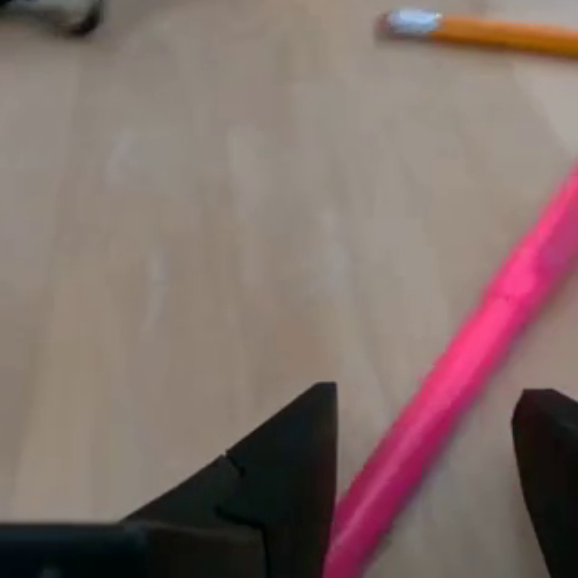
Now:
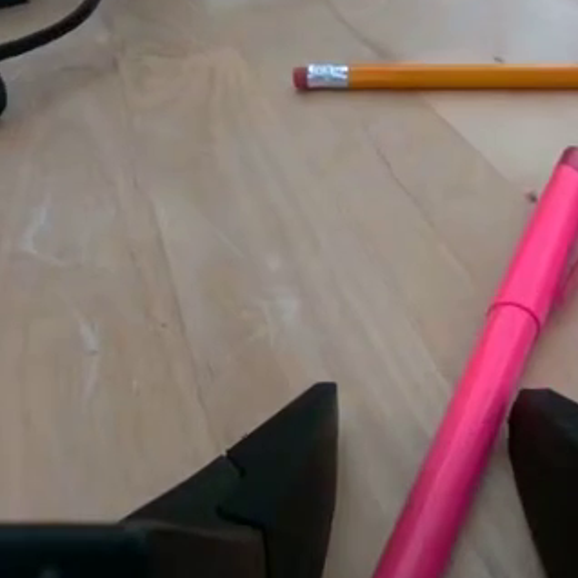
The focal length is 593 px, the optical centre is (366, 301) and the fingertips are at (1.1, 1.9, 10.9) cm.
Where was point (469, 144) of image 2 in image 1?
[542, 117]
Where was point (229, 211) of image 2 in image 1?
[296, 159]
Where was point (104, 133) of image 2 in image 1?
[191, 58]
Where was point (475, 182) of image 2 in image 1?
[540, 160]
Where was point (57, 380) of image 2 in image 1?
[127, 309]
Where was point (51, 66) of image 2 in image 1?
out of view
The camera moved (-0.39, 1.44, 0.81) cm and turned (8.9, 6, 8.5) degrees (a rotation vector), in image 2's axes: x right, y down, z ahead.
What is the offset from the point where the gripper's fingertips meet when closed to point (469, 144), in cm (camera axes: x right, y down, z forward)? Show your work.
Same point in image 1: (542, 117)
Lens distortion: small
With the camera's turn undone = (542, 117) rotated by (-8.9, -6, -8.5) degrees = (451, 199)
Disparity in y = 199 − 144 = 55 px
Pixels from centre = 199 − 301 = -102 px
Depth = (focal length × move down − pixels from centre × move ahead) / disparity = (593 × 1.44 − (-102) × 0.81) / 55 = (853.92 − (-82.62)) / 55 = 936.54 / 55 = 17.0 cm
Right of the camera = (x − centre x) × depth / focal length = (469 − 366) × 17.0 / 593 = 3.0 cm
Down from the camera = (y − centre y) × depth / focal length = (144 − 301) × 17.0 / 593 = -4.5 cm
Offset = (right, down, depth) − fingertips = (3.0, -4.5, 17.0) − (1.1, 1.9, 10.9) = (1.9, -6.4, 6.1) cm
Would closing now pinch that exact spot? no
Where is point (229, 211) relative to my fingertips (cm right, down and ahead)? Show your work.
Same point in image 1: (296, 159)
Lens distortion: small
With the camera's turn undone = (296, 159) rotated by (-8.9, -6, -8.5) degrees = (221, 268)
Disparity in y = 268 − 211 = 57 px
Pixels from centre = 268 − 301 = -33 px
Depth = (focal length × move down − pixels from centre × move ahead) / disparity = (593 × 1.44 − (-33) × 0.81) / 57 = (853.92 − (-26.73)) / 57 = 880.65 / 57 = 15.4 cm
Right of the camera = (x − centre x) × depth / focal length = (229 − 366) × 15.4 / 593 = -3.6 cm
Down from the camera = (y − centre y) × depth / focal length = (211 − 301) × 15.4 / 593 = -2.3 cm
Offset = (right, down, depth) − fingertips = (-3.6, -2.3, 15.4) − (1.1, 1.9, 10.9) = (-4.7, -4.2, 4.5) cm
Would closing now pinch that exact spot? no
